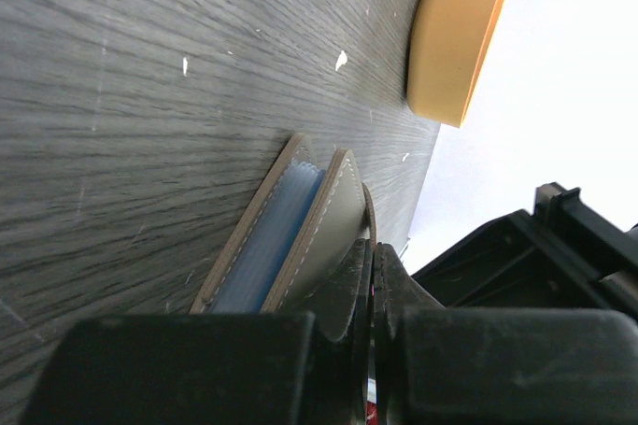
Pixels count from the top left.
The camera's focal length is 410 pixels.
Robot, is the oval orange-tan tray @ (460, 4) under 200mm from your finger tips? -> yep
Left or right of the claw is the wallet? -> left
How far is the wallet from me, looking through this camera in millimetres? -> 114mm
